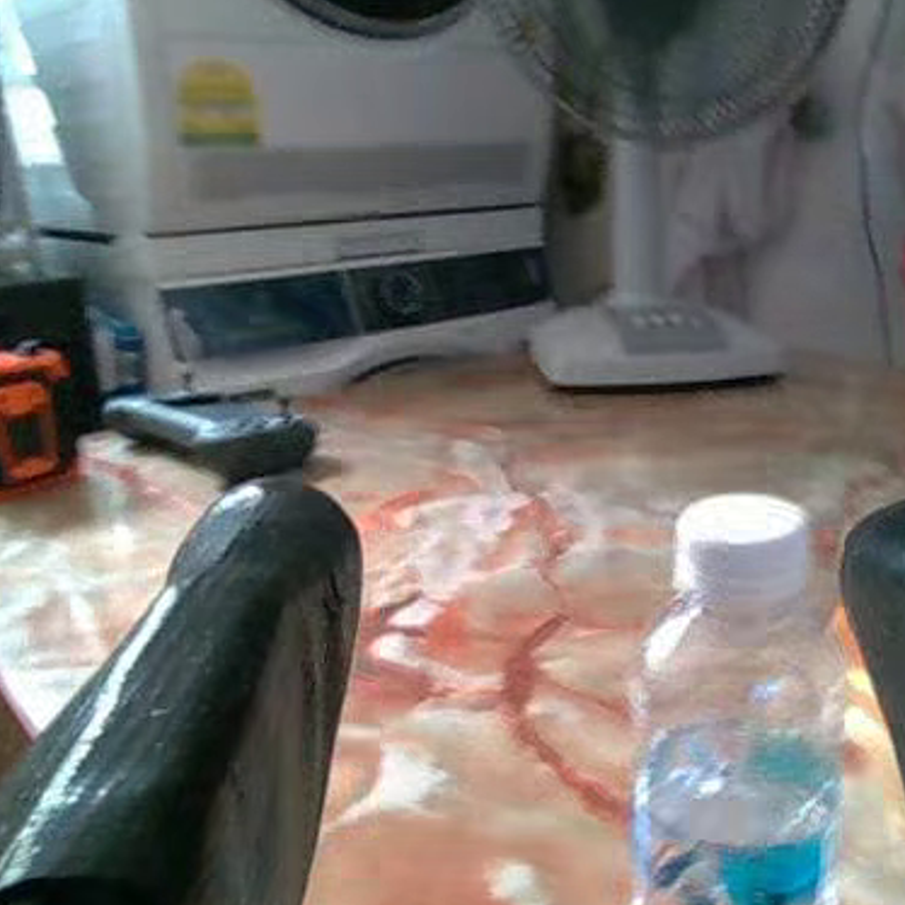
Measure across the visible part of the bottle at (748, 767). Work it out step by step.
Real span ≈ 4.9 cm
Opposite edges: (637, 767), (843, 767)
Apparent span = 843 − 637 = 206 px
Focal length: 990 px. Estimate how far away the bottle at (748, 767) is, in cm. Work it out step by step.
Depth = focal length × real span / apparent span = 990 × 4.9 / 206 = 23.5 cm
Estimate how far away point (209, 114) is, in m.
0.99
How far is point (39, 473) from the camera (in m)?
0.69
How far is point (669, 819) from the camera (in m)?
0.23
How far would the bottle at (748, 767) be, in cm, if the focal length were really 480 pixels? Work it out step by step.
Depth = focal length × real span / apparent span = 480 × 4.9 / 206 = 11.4 cm
